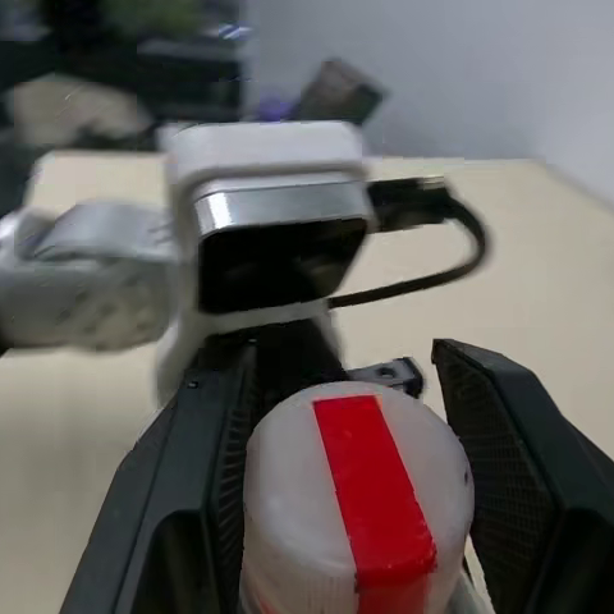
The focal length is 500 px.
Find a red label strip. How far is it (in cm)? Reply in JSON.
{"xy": [386, 530], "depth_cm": 7.0}
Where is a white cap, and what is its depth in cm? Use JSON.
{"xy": [358, 489], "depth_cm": 7.5}
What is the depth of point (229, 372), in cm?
8.1
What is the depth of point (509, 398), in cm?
7.4
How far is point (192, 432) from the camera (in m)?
0.069
